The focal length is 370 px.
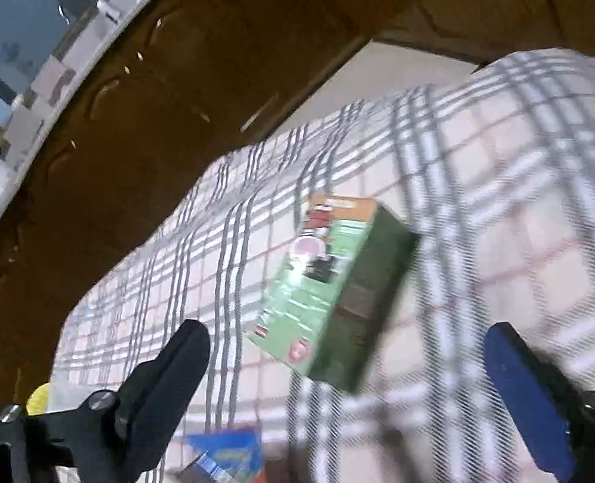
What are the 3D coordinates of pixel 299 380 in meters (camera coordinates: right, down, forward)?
(0.000, 0.071, 0.179)

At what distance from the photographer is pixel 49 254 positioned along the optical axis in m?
1.328

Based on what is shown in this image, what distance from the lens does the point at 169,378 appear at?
93mm

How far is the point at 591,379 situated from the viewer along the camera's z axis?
85 millimetres

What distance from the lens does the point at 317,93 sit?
4.299ft

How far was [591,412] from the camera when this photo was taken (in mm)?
58

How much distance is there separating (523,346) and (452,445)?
5.5cm

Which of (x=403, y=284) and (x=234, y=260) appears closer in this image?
(x=403, y=284)

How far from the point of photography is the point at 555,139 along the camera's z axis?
0.127 metres

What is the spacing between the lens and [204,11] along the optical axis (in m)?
1.054

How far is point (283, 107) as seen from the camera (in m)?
1.357

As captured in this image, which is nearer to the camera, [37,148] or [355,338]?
[355,338]

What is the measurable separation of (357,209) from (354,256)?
0.023 meters

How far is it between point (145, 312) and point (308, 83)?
1211 millimetres

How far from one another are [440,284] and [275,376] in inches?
3.97

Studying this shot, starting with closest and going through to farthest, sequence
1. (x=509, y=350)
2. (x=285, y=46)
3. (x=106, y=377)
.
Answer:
(x=509, y=350) → (x=106, y=377) → (x=285, y=46)

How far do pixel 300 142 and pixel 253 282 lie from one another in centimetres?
20.0

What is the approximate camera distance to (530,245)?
12.2cm

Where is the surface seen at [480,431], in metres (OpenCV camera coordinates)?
(0.063, 0.070, 0.109)

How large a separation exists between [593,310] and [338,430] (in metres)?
0.117

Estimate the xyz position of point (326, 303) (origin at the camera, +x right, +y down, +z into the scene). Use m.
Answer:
(0.012, 0.027, 0.156)

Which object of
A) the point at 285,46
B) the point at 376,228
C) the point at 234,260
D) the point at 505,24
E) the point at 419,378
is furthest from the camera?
the point at 285,46
